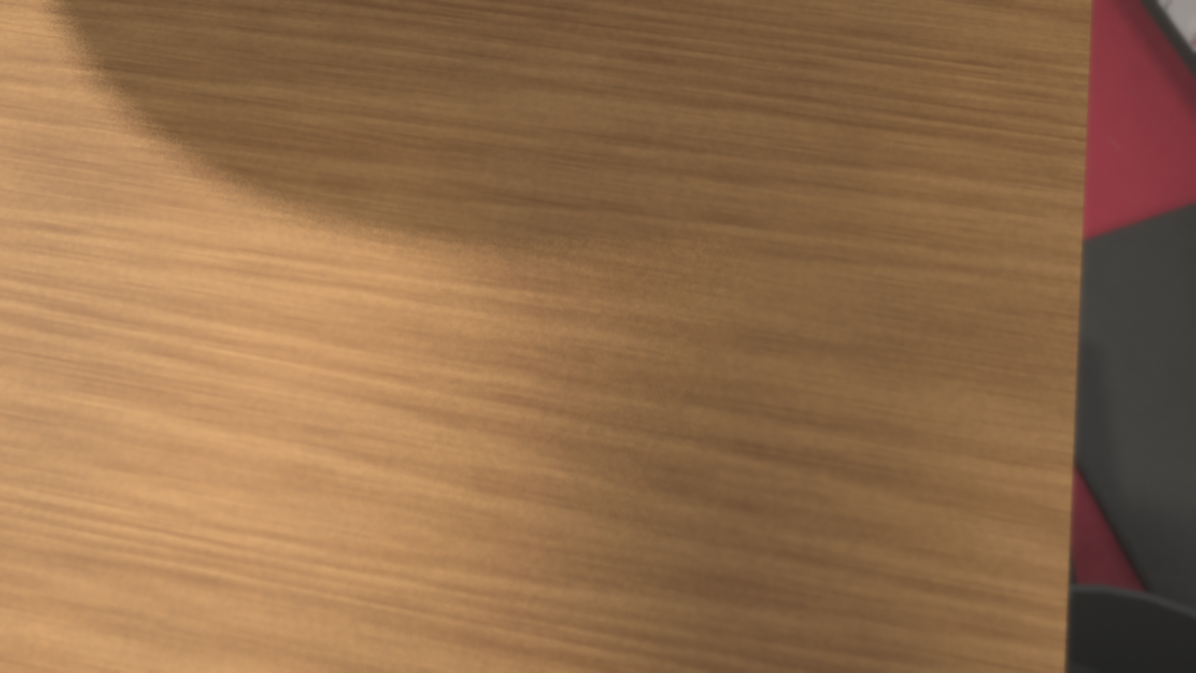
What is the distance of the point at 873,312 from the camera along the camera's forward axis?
0.132m

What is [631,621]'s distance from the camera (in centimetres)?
11.8

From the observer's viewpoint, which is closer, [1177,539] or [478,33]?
[478,33]

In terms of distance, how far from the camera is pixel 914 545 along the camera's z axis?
4.72 inches

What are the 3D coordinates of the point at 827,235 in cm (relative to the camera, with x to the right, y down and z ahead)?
(2.7, -1.2, 13.6)

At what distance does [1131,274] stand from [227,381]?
2.044 ft

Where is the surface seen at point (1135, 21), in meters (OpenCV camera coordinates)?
(0.340, -0.199, 0.741)

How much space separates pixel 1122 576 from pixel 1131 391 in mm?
99

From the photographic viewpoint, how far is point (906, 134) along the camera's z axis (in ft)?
0.465

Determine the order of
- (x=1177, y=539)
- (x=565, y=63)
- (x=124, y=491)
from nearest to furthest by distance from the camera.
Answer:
(x=124, y=491) < (x=565, y=63) < (x=1177, y=539)

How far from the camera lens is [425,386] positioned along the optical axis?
13.1cm

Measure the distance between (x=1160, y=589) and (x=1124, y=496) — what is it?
0.158 feet

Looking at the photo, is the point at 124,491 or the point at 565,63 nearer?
the point at 124,491

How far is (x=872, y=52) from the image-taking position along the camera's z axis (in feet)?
0.483

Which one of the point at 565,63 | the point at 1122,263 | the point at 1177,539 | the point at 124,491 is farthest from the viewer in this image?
the point at 1122,263

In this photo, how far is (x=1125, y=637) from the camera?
1.696 ft

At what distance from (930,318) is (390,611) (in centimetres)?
6.7

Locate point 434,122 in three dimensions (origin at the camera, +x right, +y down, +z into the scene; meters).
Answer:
(-0.020, -0.027, 0.146)

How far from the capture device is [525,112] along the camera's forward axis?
5.75 inches

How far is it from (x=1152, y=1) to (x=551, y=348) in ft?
1.747

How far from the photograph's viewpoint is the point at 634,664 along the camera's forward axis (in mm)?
116

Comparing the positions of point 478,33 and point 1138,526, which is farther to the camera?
point 1138,526

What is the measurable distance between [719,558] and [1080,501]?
21.56 inches
